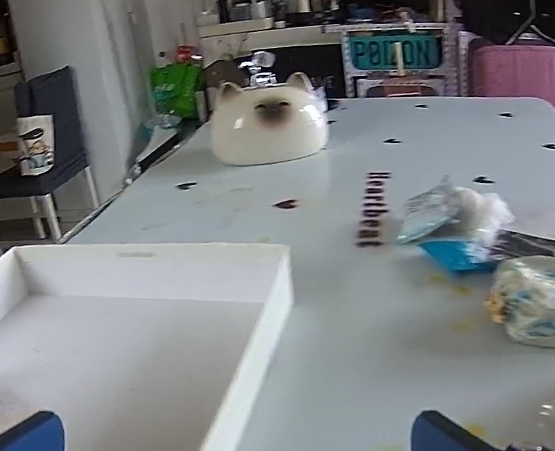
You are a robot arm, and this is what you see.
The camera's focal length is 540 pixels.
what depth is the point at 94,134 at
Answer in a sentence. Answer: The depth of the point at 94,134 is 2.28 m.
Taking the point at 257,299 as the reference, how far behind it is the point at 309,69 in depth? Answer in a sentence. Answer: The distance from the camera to the point at 309,69 exceeds that to the point at 257,299 by 1.65 m.
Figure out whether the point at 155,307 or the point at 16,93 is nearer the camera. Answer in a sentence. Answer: Looking at the point at 16,93 and the point at 155,307, what sits nearer the lens is the point at 155,307.
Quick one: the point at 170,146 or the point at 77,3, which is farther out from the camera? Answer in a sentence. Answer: For the point at 77,3 versus the point at 170,146, the deeper object is the point at 170,146.
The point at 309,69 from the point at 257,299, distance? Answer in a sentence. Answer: The actual distance between the point at 309,69 and the point at 257,299 is close to 1.79 m.
